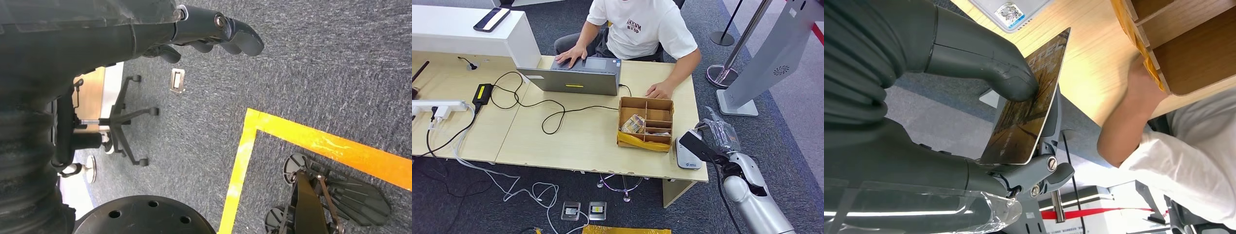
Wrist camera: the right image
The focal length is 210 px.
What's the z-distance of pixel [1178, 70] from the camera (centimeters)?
20.4 cm.
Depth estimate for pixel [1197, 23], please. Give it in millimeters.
206 mm.
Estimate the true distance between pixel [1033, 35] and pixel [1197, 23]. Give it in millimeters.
182 mm.
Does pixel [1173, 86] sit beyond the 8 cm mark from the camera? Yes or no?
Yes.
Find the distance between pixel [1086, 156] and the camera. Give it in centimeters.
322.3 cm.
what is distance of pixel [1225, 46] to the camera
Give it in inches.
7.3 in.
